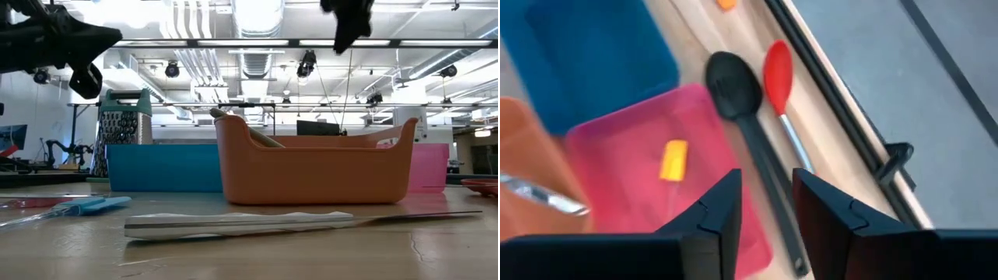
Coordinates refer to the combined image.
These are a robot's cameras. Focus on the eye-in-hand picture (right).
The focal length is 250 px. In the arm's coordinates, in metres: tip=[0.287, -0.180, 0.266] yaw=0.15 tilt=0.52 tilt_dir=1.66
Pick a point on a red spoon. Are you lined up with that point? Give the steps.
Red spoon: pixel (778, 71)
Where the gripper would land: (748, 179)
Offset right in the picture ~ 0.043 m
Offset up in the picture ~ 0.160 m
Picture right, in the arm's axes = (cos(yaw), sin(yaw)) = (cos(0.15), sin(0.15)) = (0.989, 0.149)
Picture up, in the arm's axes = (-sin(yaw), cos(yaw)) = (-0.149, 0.989)
Move = offset right * picture right + offset up * picture up = 0.043 * (0.989, 0.149) + 0.160 * (-0.149, 0.989) = (0.019, 0.165) m
Goal = tip + move = (0.287, -0.180) + (0.019, 0.165) = (0.306, -0.015) m
Length of the move = sqrt(0.019**2 + 0.165**2) = 0.166 m
Lined up (within 0.02 m)? 0.166 >= 0.02, so no
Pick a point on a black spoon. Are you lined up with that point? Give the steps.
Black spoon: pixel (734, 89)
Where the gripper would land: (748, 179)
Offset right in the picture ~ -0.022 m
Offset up in the picture ~ 0.135 m
Picture right, in the arm's axes = (cos(yaw), sin(yaw)) = (cos(0.15), sin(0.15)) = (0.989, 0.149)
Picture up, in the arm's axes = (-sin(yaw), cos(yaw)) = (-0.149, 0.989)
Move = offset right * picture right + offset up * picture up = -0.022 * (0.989, 0.149) + 0.135 * (-0.149, 0.989) = (-0.042, 0.130) m
Goal = tip + move = (0.287, -0.180) + (-0.042, 0.130) = (0.245, -0.050) m
Length of the move = sqrt((-0.042)**2 + 0.130**2) = 0.137 m
Lined up (within 0.02 m)? 0.137 >= 0.02, so no
